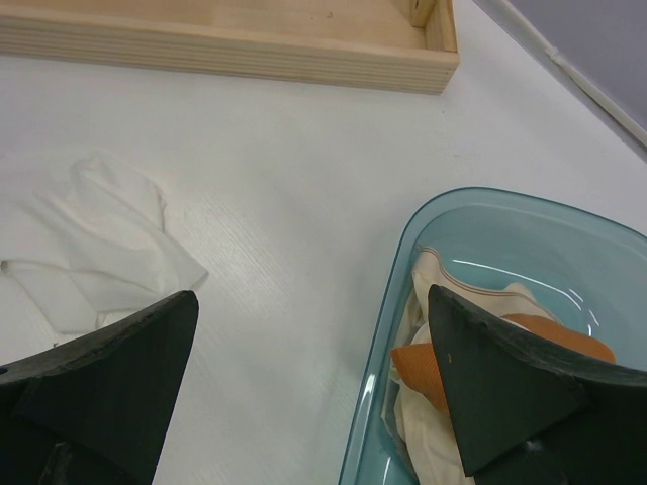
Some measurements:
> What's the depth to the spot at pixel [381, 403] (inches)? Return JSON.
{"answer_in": 12.2}
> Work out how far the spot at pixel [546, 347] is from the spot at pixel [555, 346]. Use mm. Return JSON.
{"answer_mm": 4}
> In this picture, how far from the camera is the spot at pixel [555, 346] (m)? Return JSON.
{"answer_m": 0.089}
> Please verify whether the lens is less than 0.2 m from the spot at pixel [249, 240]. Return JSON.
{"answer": false}
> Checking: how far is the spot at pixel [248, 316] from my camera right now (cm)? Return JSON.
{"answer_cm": 36.5}
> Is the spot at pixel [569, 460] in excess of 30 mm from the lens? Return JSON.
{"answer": true}
